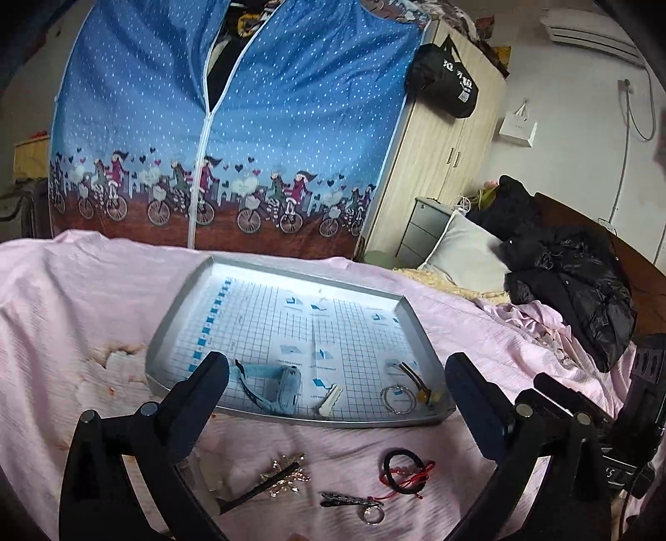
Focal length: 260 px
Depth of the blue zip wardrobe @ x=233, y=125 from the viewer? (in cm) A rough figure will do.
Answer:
72 cm
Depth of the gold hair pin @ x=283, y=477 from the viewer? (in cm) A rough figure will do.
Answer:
17 cm
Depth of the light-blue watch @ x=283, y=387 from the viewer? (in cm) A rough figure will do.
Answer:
22 cm
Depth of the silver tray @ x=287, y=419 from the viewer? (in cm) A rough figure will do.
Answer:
21 cm
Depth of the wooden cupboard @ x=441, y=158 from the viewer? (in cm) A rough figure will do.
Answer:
117 cm
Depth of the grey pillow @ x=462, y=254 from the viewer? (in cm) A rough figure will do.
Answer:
83 cm
